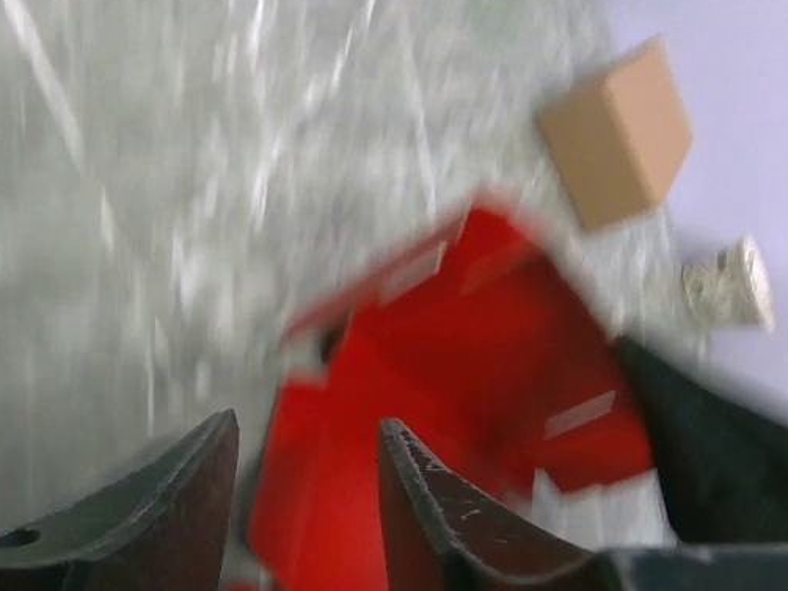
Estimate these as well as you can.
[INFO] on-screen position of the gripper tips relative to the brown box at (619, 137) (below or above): Below
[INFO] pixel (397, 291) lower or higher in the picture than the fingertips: Higher
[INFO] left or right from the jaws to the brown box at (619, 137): Right
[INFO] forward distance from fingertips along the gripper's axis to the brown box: 27.8 centimeters
